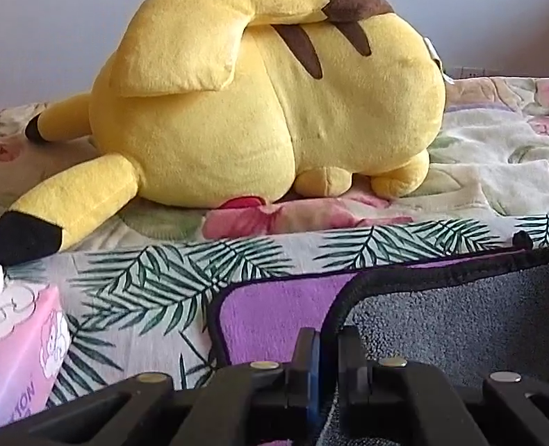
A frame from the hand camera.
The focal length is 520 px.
- the spot at pixel (394,97) or the spot at pixel (193,58) farther away: The spot at pixel (394,97).
- the spot at pixel (535,436) or the spot at pixel (424,253) farther away: The spot at pixel (424,253).
- the spot at pixel (244,358) or the spot at pixel (442,6) farther away: The spot at pixel (442,6).
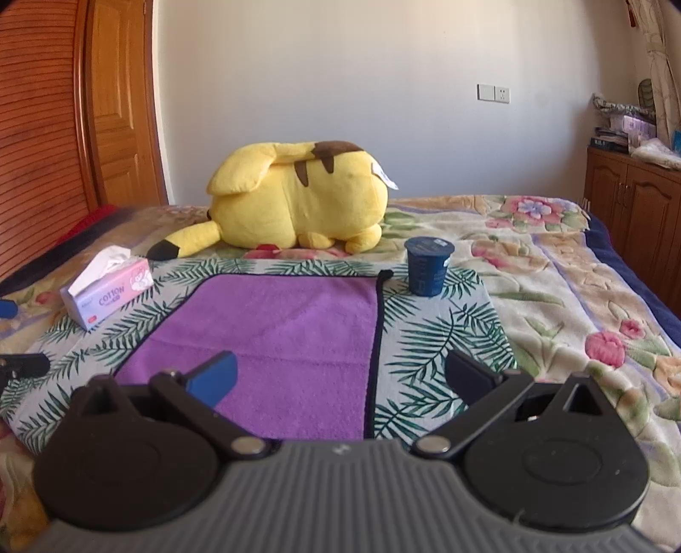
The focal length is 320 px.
- the spot at pixel (162,386) or the spot at pixel (337,137) farther away: The spot at pixel (337,137).
- the spot at pixel (241,179) or the spot at pixel (473,332) farther away: The spot at pixel (241,179).
- the spot at pixel (556,368) or the spot at pixel (368,158) farther away: The spot at pixel (368,158).
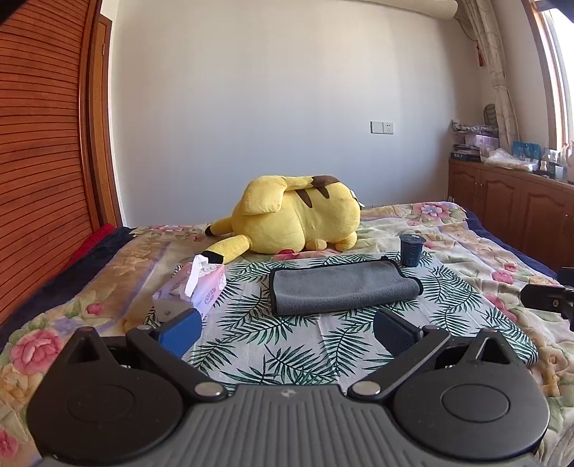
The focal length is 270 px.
- the spot at pixel (339,119) or the spot at pixel (107,304) farther away: The spot at pixel (339,119).
- the spot at pixel (190,65) or the spot at pixel (178,369) farther away: The spot at pixel (190,65).
- the spot at pixel (314,194) or the spot at pixel (164,172) farther away: The spot at pixel (164,172).
